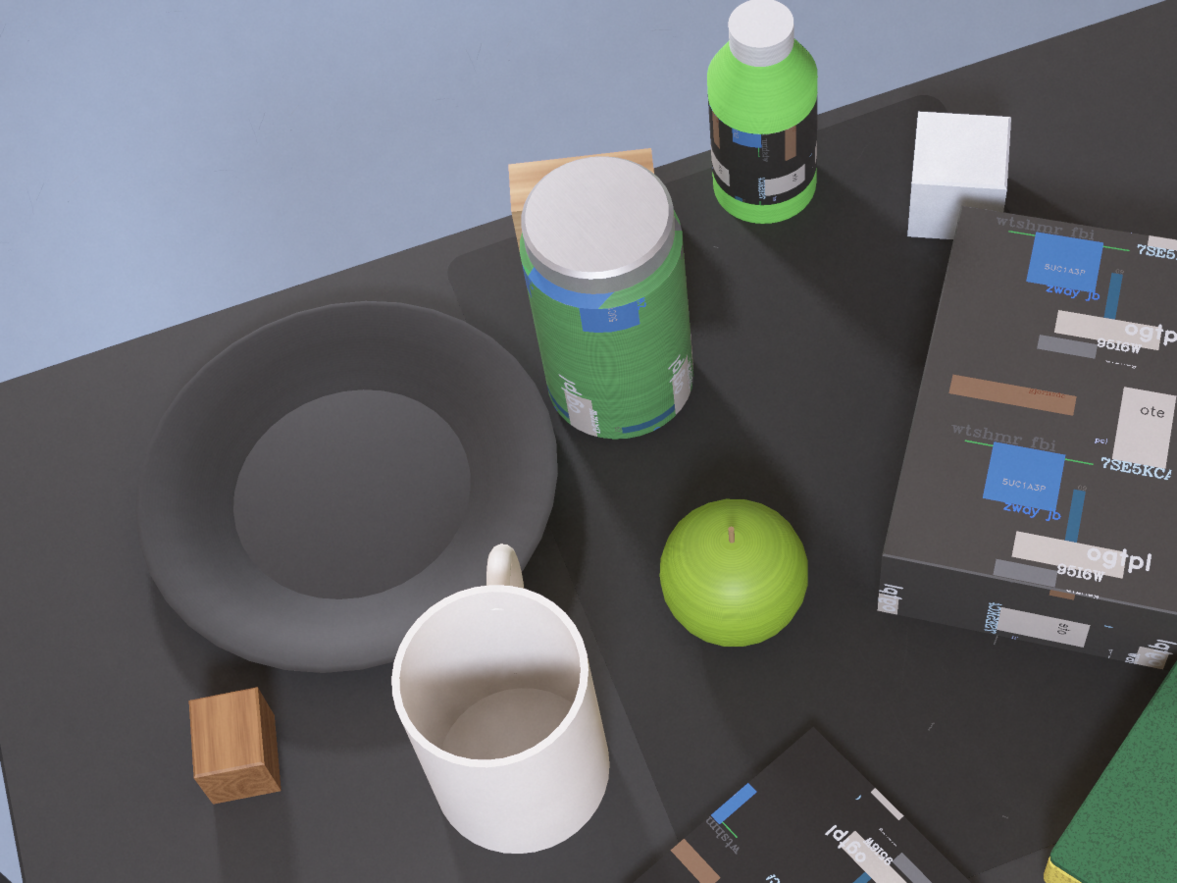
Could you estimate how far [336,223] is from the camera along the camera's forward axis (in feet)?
6.855

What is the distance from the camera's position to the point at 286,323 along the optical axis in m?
0.948

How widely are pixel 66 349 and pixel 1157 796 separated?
150.4 cm

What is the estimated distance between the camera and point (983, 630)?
0.846 metres

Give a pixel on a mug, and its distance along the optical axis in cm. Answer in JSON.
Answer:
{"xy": [502, 704], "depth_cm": 84.8}

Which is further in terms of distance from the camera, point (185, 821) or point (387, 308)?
point (387, 308)

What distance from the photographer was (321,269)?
2.059 m

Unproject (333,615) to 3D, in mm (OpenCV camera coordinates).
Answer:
(-115, 79, 873)

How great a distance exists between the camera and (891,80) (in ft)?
6.954

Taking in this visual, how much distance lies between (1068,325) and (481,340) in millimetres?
275

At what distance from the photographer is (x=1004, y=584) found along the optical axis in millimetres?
804

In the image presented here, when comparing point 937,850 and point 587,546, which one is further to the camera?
point 587,546

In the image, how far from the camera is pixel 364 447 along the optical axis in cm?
92.3

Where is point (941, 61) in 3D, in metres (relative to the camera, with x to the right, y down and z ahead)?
(0.389, -0.419, 2.127)

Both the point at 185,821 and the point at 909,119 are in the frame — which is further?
the point at 909,119

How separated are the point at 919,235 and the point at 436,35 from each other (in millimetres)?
1353

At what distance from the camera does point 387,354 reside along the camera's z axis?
0.941m

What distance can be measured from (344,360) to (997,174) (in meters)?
0.327
